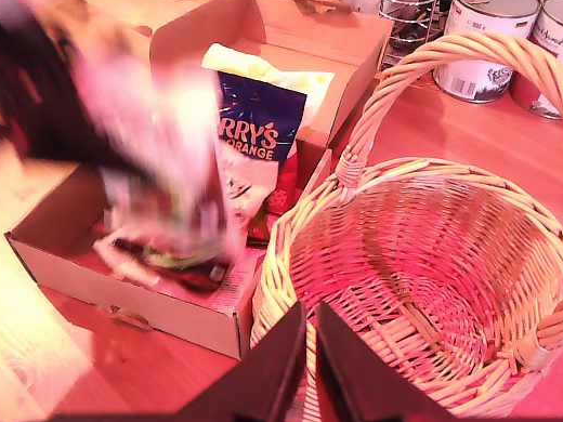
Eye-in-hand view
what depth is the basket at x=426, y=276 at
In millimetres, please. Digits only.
413
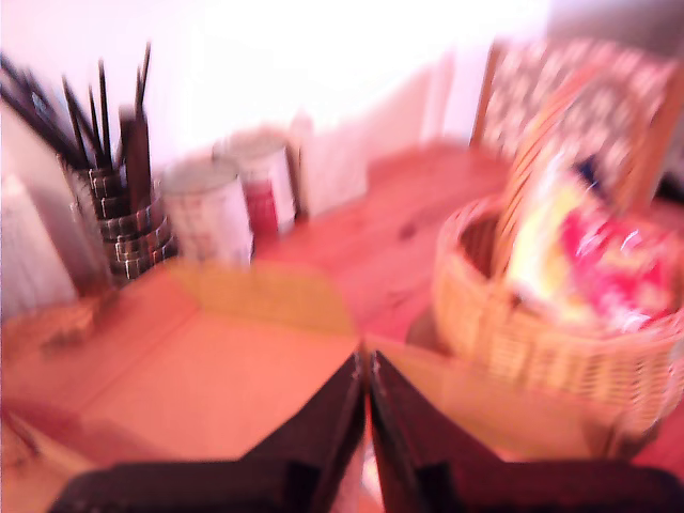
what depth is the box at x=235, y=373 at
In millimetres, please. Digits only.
412
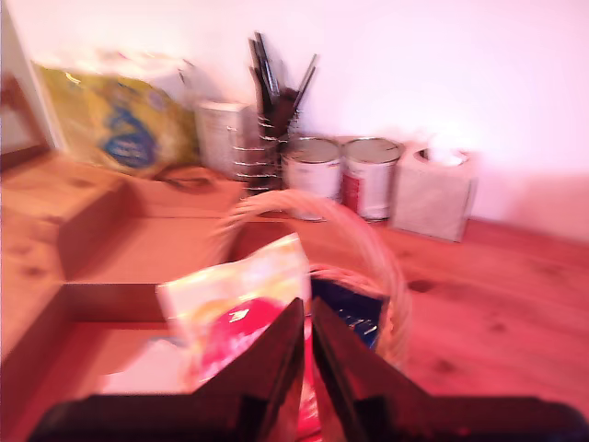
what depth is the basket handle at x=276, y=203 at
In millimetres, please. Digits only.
288
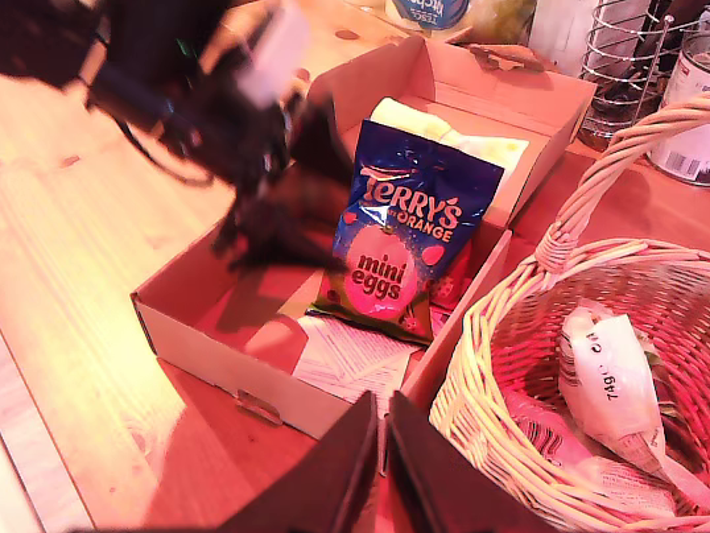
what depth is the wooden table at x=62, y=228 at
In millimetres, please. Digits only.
551
